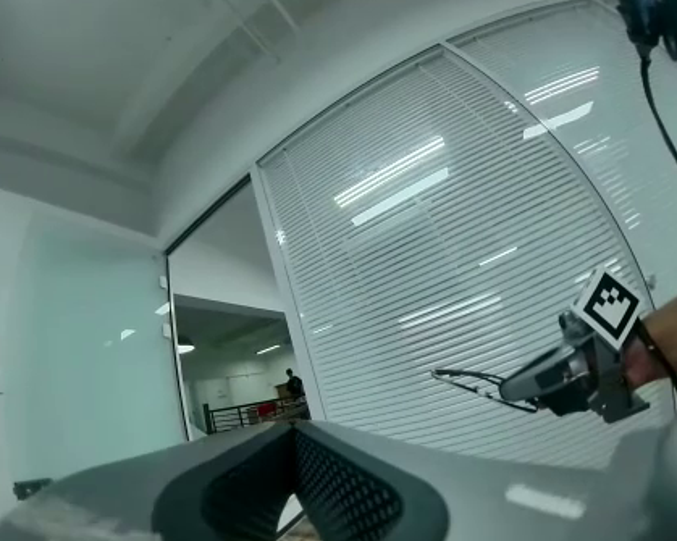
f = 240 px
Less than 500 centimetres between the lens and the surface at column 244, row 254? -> Yes
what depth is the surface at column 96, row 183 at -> I'd estimate 112.1 centimetres.
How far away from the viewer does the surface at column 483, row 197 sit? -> Depth: 77.0 centimetres.
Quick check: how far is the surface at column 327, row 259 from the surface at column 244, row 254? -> Looks like 197.3 centimetres.
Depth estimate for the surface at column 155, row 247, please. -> The surface at column 155, row 247 sits about 134.0 centimetres away.
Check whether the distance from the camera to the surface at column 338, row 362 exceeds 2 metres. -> No
